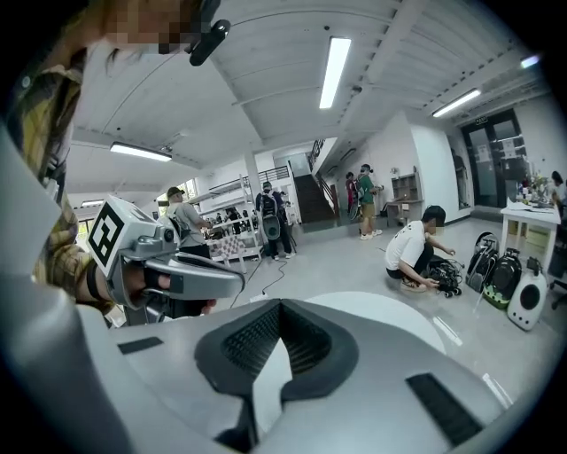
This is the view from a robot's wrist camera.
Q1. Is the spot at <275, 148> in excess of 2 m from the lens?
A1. yes

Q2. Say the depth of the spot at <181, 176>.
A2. approx. 3.27 m

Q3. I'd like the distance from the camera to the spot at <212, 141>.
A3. approx. 2.40 m

